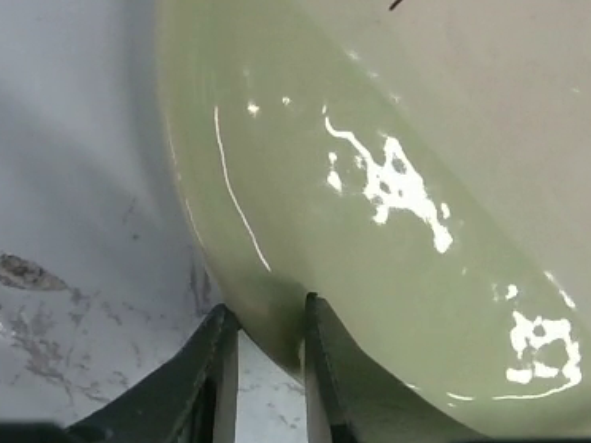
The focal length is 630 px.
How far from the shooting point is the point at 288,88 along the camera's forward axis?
13.8cm

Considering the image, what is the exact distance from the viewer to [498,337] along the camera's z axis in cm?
17.1

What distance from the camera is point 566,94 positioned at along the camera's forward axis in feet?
0.521

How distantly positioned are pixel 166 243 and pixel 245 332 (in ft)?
0.098

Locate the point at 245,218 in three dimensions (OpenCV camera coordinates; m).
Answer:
(-0.012, -0.001, 0.143)

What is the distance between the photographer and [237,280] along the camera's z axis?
14.6 centimetres

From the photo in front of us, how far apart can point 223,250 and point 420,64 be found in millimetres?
63

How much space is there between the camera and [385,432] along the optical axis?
0.237 ft

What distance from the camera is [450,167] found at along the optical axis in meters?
0.155

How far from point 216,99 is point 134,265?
4.2 centimetres

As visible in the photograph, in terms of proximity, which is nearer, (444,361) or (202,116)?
(202,116)

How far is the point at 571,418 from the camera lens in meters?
0.185

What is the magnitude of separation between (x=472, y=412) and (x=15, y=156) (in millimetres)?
134

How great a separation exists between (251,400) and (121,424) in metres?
0.088

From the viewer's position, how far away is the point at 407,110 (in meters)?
0.148

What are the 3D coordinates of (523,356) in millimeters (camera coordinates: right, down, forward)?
(64, 38, 175)

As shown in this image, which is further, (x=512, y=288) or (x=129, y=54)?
(x=512, y=288)

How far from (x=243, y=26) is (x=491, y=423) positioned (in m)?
0.126

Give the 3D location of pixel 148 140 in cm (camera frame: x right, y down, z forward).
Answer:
(-3.3, -1.8, 13.8)

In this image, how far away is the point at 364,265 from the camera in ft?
0.503
